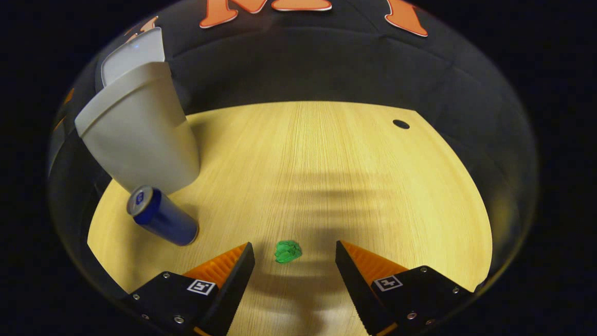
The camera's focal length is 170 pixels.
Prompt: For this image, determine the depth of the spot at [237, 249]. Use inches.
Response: 4.8 inches.

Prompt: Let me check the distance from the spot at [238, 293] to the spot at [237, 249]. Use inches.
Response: 1.9 inches.

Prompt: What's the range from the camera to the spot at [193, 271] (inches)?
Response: 3.0 inches.

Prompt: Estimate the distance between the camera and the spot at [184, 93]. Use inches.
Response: 16.9 inches.

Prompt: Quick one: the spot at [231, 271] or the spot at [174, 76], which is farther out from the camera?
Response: The spot at [174, 76].

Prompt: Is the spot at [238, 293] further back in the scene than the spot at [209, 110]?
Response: No.

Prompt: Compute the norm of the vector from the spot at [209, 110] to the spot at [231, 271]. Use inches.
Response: 24.1 inches.

